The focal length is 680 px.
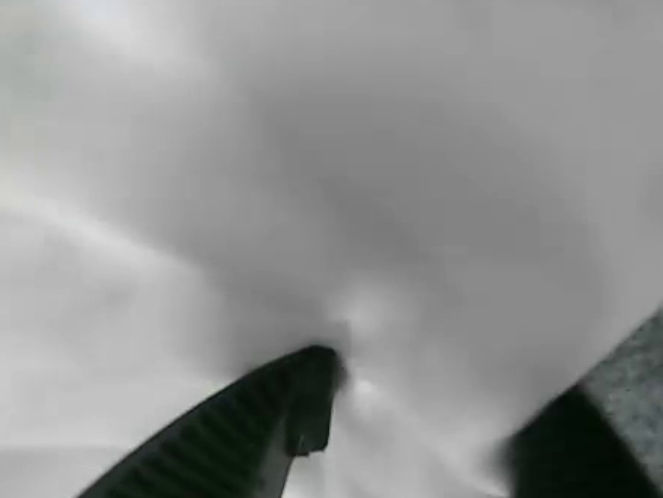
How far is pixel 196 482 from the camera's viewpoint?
123mm

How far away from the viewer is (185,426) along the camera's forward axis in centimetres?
13.6

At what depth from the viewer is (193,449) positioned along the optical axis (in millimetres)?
131

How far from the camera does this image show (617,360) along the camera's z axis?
5.74 inches

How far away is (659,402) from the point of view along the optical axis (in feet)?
0.421

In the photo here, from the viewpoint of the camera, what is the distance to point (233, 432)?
5.36 inches

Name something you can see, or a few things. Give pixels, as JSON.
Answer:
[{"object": "white shirt", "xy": [317, 155]}]

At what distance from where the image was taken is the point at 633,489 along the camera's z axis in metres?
0.116
